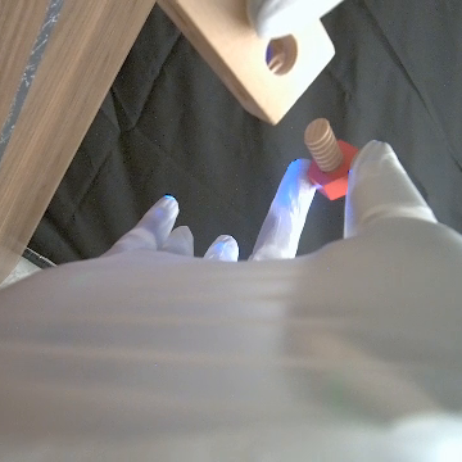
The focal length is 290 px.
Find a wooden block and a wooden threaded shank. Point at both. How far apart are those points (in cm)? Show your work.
Wooden block: at (268, 81), depth ≈ 9.0 cm
Wooden threaded shank: at (320, 140), depth ≈ 10.7 cm
Gap across the image ≈ 2.5 cm
Depth gap = 10.7 - 9.0 = 1.7 cm
Distance = sqrt(gap across the image^2 + depth gap^2) = sqrt(2.5^2 + 1.7^2) = 3.0 cm
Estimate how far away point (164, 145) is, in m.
0.538
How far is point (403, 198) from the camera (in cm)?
7.9
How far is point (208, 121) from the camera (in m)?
0.519
